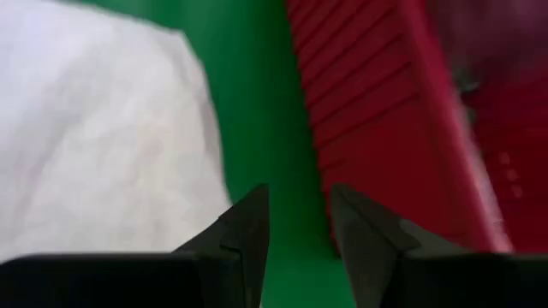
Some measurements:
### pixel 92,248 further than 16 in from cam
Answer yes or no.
no

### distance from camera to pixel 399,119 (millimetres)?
278 mm

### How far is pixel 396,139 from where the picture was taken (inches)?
11.1 in

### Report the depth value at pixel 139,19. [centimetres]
31.7 cm

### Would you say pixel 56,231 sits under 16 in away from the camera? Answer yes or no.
yes

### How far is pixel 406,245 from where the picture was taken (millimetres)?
62 mm

